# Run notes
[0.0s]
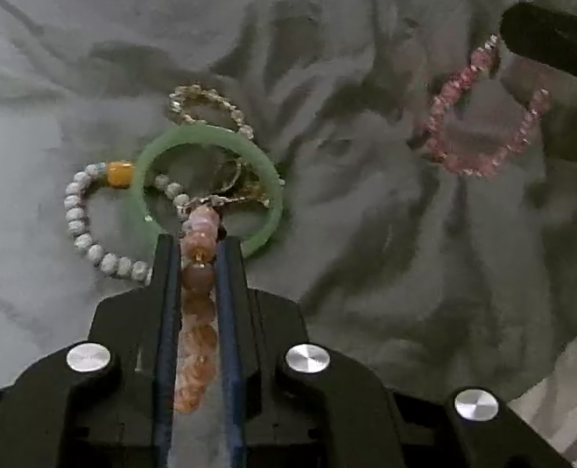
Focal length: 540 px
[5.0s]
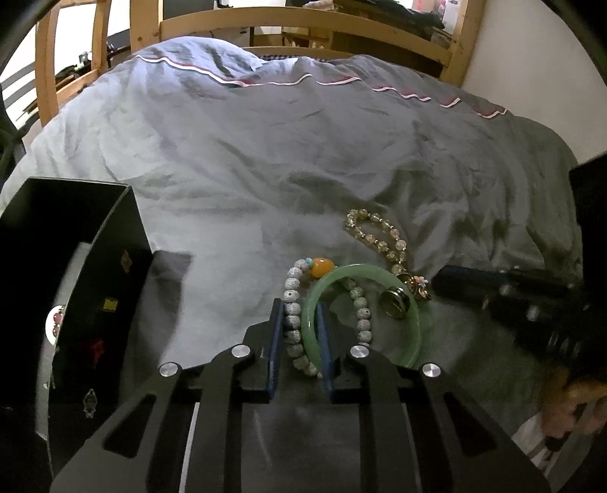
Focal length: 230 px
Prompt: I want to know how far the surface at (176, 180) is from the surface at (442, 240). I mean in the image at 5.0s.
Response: I'd say 0.220 m.

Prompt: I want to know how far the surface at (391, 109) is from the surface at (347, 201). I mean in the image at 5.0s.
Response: ~0.219 m

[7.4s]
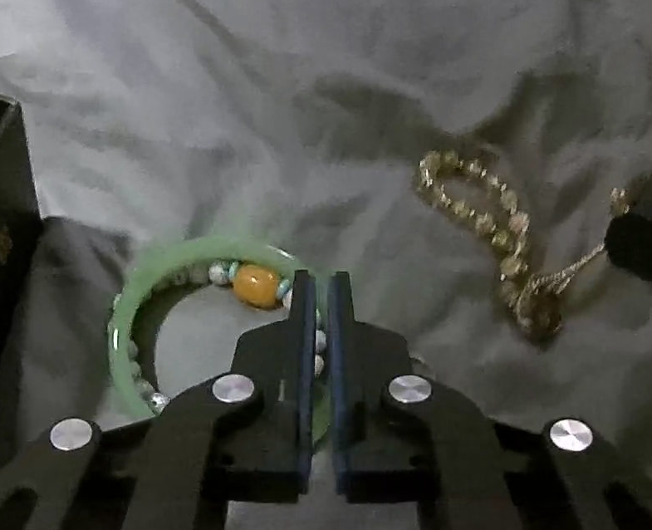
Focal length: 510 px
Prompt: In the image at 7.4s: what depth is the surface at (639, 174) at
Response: Depth: 0.206 m.

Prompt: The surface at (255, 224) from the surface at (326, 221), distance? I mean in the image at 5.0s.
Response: About 0.051 m apart.

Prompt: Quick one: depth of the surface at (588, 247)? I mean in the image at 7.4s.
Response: That's 0.195 m.

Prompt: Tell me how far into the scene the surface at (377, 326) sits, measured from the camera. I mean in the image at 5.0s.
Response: Close to 0.131 m.

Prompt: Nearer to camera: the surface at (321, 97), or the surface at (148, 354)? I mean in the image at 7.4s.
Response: It looks like the surface at (148, 354) is nearer.

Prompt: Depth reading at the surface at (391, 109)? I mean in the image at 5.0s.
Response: The surface at (391, 109) sits about 0.278 m away.

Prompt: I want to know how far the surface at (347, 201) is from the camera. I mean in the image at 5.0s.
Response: 0.179 m, roughly.

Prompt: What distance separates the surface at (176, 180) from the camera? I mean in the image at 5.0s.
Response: I'd say 0.162 m.

